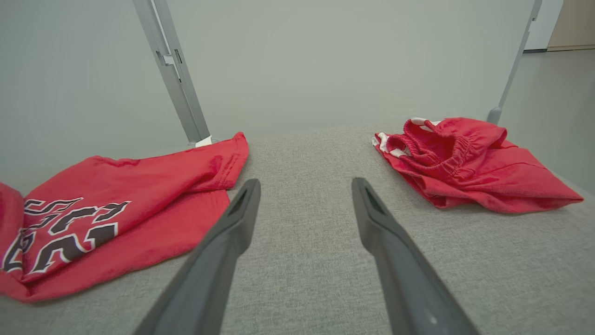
What's the depth to the garment at (116, 195), in mm? Just the number.
Answer: 274
What's the depth to point (107, 80), in mm? Just the number.
Answer: 613
What's the depth to point (285, 159), in mm? Just the number.
Answer: 334
What's the depth to point (362, 42), in mm? Just the number.
Answer: 611
What's the depth to point (180, 97), in mm? Just the number.
Answer: 656
What's the depth to point (310, 106), in mm? Just the number.
Answer: 699
Which one is closer up, point (176, 16) or point (168, 223)?
Answer: point (168, 223)
how far point (168, 223) from point (180, 97)
Answer in mm. Just the number.
Answer: 534
